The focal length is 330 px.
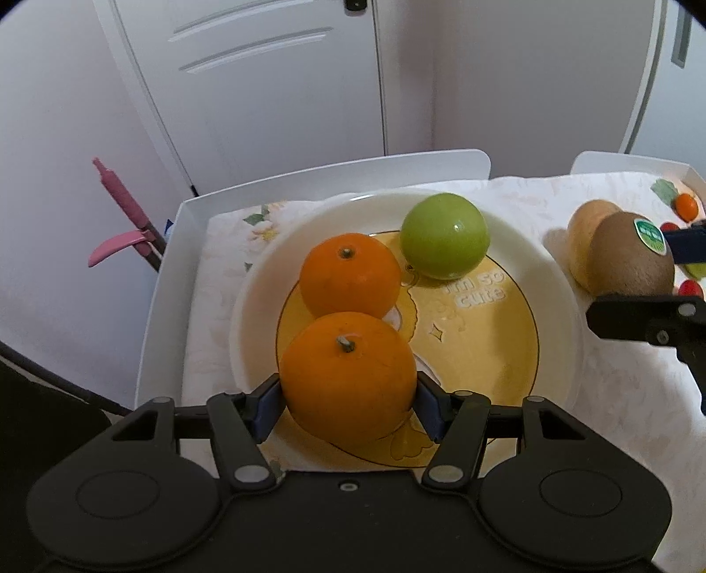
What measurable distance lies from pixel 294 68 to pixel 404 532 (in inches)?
44.41

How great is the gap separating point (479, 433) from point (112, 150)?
3.486 feet

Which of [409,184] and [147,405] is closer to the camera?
[147,405]

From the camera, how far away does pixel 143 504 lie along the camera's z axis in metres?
0.044

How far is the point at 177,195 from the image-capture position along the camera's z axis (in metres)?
1.115

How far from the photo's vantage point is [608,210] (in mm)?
165

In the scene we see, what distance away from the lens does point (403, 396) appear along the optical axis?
0.125 meters

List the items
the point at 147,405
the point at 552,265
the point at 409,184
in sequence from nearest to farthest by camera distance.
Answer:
1. the point at 147,405
2. the point at 552,265
3. the point at 409,184

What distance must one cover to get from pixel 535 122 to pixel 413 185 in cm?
48.0

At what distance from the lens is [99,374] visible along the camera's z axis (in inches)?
22.91

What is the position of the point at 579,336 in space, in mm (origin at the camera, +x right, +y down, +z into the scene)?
(128, 18, 151)

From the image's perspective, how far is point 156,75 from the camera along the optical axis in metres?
0.727

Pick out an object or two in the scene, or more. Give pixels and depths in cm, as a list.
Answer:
- green apple (444,236): 18.0 cm
- kiwi (631,260): 9.3 cm

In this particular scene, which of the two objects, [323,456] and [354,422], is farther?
[323,456]

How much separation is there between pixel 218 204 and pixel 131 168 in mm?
859

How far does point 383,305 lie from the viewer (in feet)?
0.597

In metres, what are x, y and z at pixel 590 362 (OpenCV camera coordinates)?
(0.159, 0.038, 0.173)

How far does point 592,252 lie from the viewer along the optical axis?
0.376 ft
